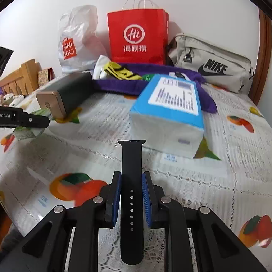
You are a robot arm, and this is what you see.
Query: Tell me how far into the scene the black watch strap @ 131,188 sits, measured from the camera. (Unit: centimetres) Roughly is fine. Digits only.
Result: 12
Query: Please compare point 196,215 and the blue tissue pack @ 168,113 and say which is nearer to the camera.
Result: point 196,215
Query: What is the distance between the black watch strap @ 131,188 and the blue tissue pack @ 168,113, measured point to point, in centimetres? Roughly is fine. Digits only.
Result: 9
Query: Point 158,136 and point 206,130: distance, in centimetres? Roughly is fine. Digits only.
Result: 11
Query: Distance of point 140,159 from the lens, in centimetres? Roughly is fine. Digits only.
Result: 14
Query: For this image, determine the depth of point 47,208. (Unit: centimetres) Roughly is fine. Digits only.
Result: 11
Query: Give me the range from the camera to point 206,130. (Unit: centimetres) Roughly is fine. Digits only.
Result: 21
